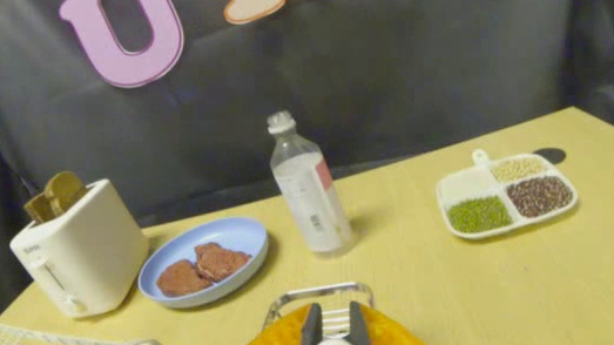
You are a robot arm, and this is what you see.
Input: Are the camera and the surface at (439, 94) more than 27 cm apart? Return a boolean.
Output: True
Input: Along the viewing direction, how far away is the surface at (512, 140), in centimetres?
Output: Depth: 54.8 cm.
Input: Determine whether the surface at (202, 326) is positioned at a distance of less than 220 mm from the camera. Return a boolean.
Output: False
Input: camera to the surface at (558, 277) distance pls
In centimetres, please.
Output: I'd estimate 28.7 cm.
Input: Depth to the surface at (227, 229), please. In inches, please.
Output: Looks like 22.7 in.
